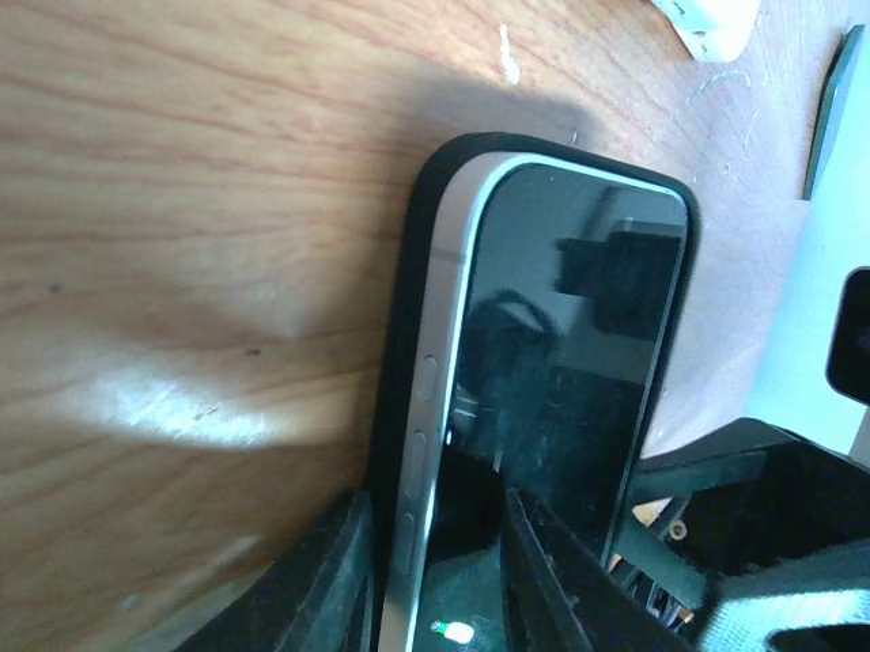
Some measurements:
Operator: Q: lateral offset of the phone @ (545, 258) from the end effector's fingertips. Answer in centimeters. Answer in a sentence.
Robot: Seen from the wrist camera, the phone @ (545, 258) is offset from the fingertips by 1.8 cm right.
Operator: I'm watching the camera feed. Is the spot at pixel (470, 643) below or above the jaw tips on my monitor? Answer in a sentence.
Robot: The spot at pixel (470, 643) appears below the jaw tips in the picture.
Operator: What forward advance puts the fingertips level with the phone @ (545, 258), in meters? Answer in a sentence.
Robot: The approach depth from the fingertips to the phone @ (545, 258) is about 0.013 m.
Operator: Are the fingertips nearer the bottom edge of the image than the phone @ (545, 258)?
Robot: Yes.
